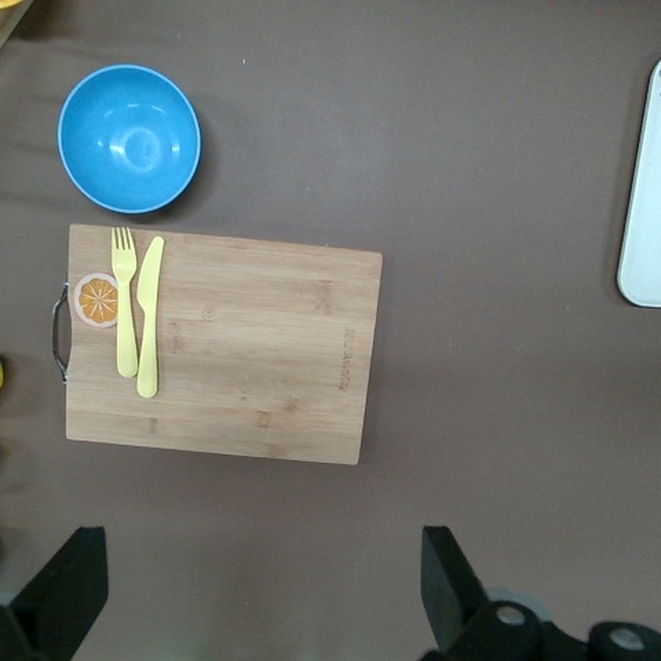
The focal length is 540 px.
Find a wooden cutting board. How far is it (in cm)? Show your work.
Position in the image: (255, 344)
Opposite edges: (71, 331), (371, 359)
Size in the image = √((371 − 71)² + (359 − 331)²) = 301 px
Actual size ≈ 32.5 cm
Distance = focal length × actual size ÷ size in the image = 540 × 32.5 ÷ 301 = 58.3 cm
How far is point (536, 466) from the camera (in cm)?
61.8
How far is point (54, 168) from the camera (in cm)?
55.8
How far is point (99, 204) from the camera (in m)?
0.517
